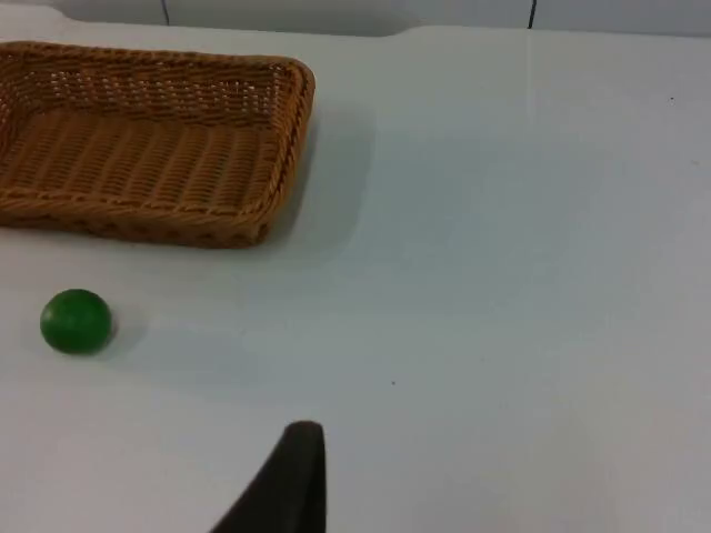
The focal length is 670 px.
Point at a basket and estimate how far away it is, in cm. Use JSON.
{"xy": [149, 147], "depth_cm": 59.5}
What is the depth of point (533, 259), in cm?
51.8
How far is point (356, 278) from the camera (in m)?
0.509
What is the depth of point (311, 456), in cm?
9.9
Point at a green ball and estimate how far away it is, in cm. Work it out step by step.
Pixel: (74, 322)
Edge pixels: (76, 289), (76, 353)
Apparent span = 353 - 289 = 64 px
True span ~ 4.3 cm
Distance = focal length * true span / apparent span = 670 * 4.3 / 64 = 45.0 cm
